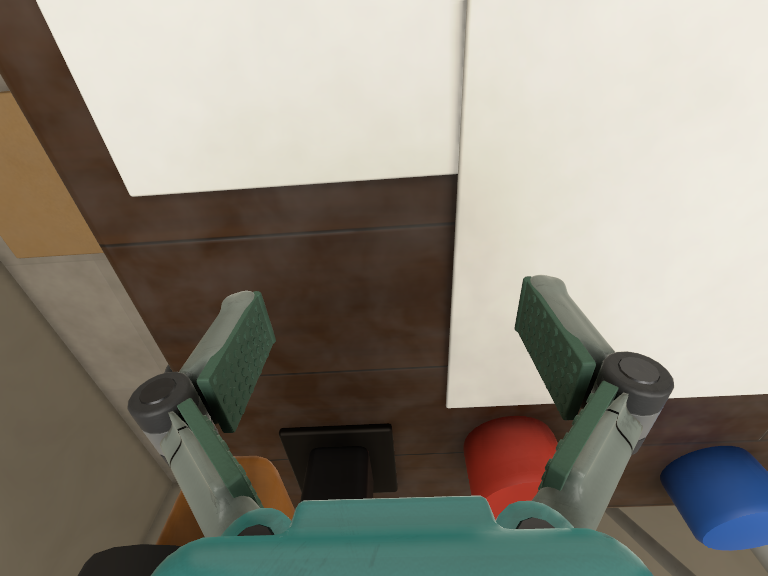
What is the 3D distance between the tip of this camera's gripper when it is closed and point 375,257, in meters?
0.125

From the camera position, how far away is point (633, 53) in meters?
0.177

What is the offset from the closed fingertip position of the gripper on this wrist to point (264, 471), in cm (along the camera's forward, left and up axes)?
(-0.3, 4.8, -6.2)

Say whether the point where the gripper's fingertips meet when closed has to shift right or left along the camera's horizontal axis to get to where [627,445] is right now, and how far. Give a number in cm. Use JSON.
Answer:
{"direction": "right", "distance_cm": 5.3}

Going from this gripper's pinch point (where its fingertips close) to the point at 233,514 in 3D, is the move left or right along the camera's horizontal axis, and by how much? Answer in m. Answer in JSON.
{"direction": "left", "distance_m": 0.034}

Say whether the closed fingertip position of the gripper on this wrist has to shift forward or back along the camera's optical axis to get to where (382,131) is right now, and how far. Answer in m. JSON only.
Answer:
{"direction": "forward", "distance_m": 0.067}

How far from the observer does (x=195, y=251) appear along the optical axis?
0.254 metres

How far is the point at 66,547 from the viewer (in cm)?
128.6

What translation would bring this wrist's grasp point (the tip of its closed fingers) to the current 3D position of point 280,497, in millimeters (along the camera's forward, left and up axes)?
(2, 44, -75)

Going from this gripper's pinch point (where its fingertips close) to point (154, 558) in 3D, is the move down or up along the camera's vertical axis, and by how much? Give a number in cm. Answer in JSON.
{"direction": "down", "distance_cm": 5.9}

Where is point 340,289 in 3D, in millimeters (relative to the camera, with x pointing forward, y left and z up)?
(272, 34, -1)

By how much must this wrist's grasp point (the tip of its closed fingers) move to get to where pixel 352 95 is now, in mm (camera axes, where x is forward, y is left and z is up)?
(57, 20, 114)

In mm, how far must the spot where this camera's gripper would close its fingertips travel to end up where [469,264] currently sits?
129

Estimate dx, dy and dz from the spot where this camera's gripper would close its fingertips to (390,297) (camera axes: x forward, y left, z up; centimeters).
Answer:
(14.0, -0.2, 0.0)

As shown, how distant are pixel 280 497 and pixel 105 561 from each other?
6.0 centimetres

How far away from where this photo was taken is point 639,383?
0.083m

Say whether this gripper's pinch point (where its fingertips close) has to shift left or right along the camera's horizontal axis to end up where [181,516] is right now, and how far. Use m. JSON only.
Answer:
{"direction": "left", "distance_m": 0.072}

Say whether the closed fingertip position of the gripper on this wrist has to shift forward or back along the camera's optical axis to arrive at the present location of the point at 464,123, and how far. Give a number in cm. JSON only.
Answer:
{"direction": "forward", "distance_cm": 6.0}
